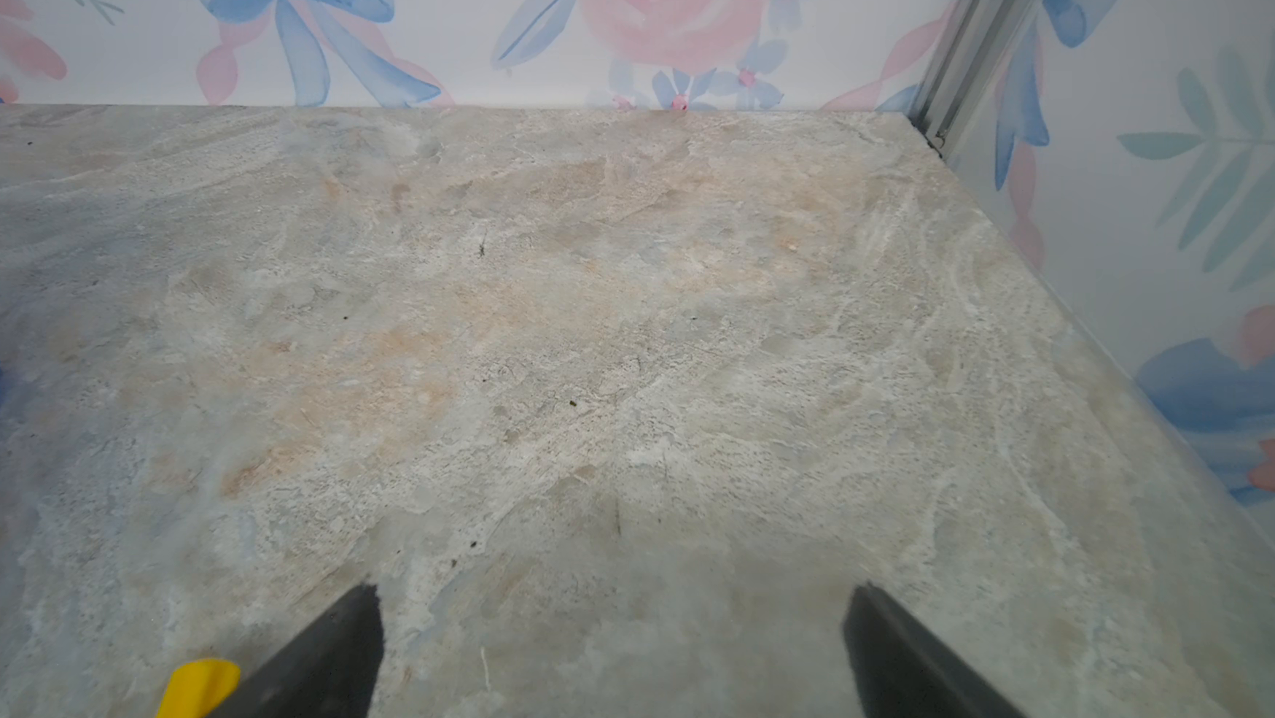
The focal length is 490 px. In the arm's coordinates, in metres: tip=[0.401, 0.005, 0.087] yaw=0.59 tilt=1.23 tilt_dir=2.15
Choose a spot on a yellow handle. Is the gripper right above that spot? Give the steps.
Yellow handle: at (191, 698)
Where the gripper would land: (608, 692)
Gap right in the image ≈ -0.114 m
Gap up in the image ≈ -0.003 m
Image right, in the arm's axes = (cos(yaw), sin(yaw)) = (cos(0.59), sin(0.59)) = (0.831, 0.556)
Image up, in the arm's axes = (-sin(yaw), cos(yaw)) = (-0.556, 0.831)
Move = gap right × image right + gap up × image up = -0.114 × (0.831, 0.556) + (-0.003) × (-0.556, 0.831) = (-0.093, -0.066) m
Goal = tip + move = (0.401, 0.005) + (-0.093, -0.066) = (0.308, -0.061) m
Length of the move = √((-0.093)² + (-0.066)²) = 0.114 m
Lined up (within 0.02 m)? 0.114 ≥ 0.02, so no
